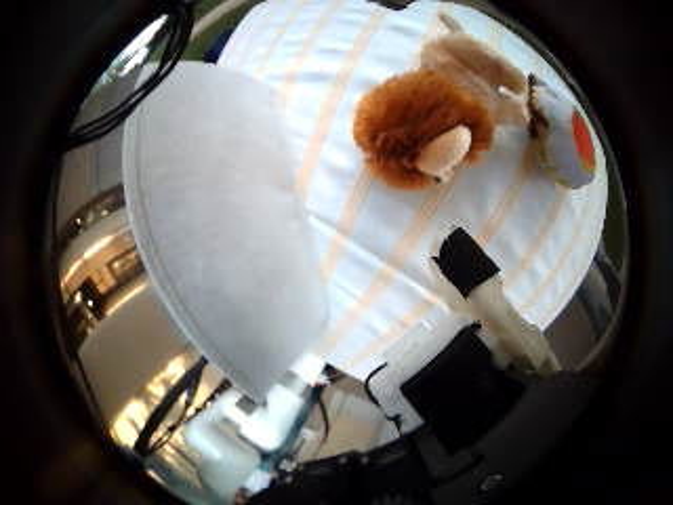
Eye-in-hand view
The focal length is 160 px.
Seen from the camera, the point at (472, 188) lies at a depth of 10.9 cm.
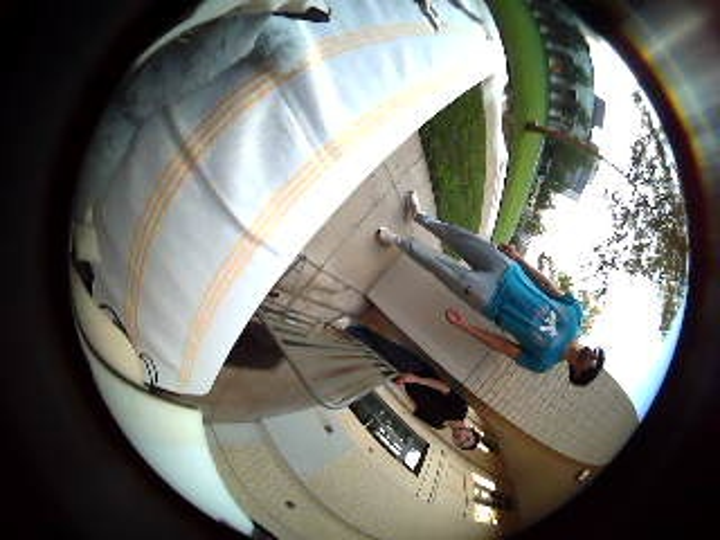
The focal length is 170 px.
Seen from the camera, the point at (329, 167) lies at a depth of 11.1 cm.
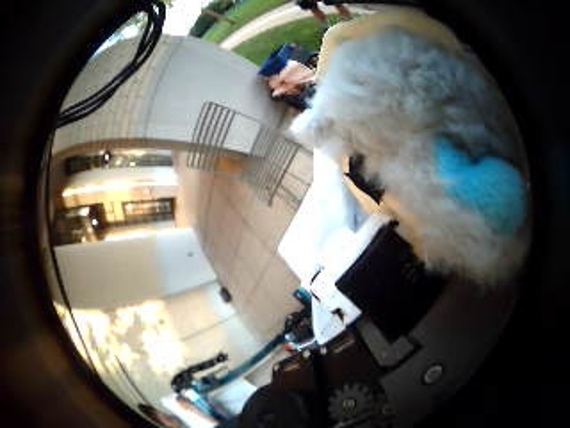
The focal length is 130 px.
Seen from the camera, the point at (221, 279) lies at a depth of 267.3 cm.
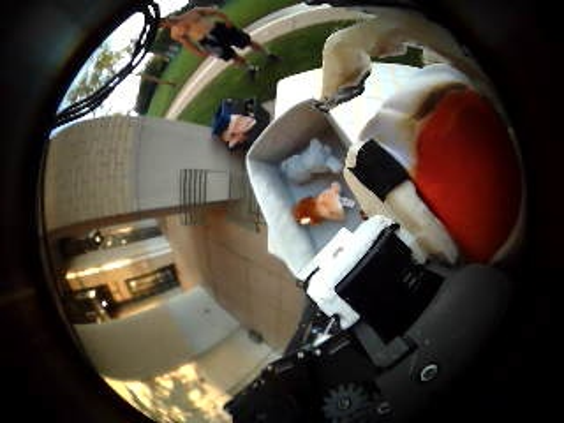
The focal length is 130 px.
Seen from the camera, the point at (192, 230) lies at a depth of 298.1 cm.
